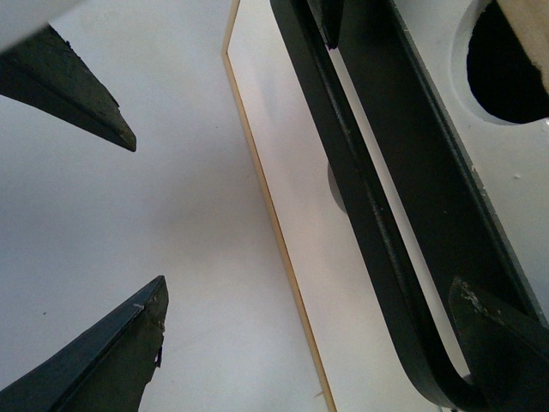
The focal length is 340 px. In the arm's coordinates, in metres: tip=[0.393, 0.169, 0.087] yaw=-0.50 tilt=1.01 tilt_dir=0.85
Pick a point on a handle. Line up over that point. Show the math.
Handle: pixel (378, 215)
Going straight down, the gripper lands at: (210, 332)
Gap right in the picture ≈ 0.014 m
Gap up in the picture ≈ 0.017 m
Picture right, in the arm's axes = (cos(yaw), sin(yaw)) = (cos(-0.50), sin(-0.50)) = (0.878, -0.479)
Picture up, in the arm's axes = (-sin(yaw), cos(yaw)) = (0.479, 0.878)
Move = gap right × picture right + gap up × picture up = 0.014 × (0.878, -0.479) + 0.017 × (0.479, 0.878) = (0.020, 0.008) m
Goal = tip + move = (0.393, 0.169) + (0.020, 0.008) = (0.413, 0.177) m
Length of the move = √(0.020² + 0.008²) = 0.022 m
Lined up before the move (within 0.02 m)? 0.022 ≥ 0.02, so no
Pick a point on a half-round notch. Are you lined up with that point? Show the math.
Half-round notch: pixel (514, 61)
Going straight down, the gripper lands at: (210, 332)
Gap right in the picture ≈ 0.038 m
Gap up in the picture ≈ 0.050 m
Picture right, in the arm's axes = (cos(yaw), sin(yaw)) = (cos(-0.50), sin(-0.50)) = (0.878, -0.479)
Picture up, in the arm's axes = (-sin(yaw), cos(yaw)) = (0.479, 0.878)
Move = gap right × picture right + gap up × picture up = 0.038 × (0.878, -0.479) + 0.050 × (0.479, 0.878) = (0.057, 0.026) m
Goal = tip + move = (0.393, 0.169) + (0.057, 0.026) = (0.450, 0.195) m
Length of the move = √(0.057² + 0.026²) = 0.063 m
Lined up (within 0.02 m)? 0.063 ≥ 0.02, so no
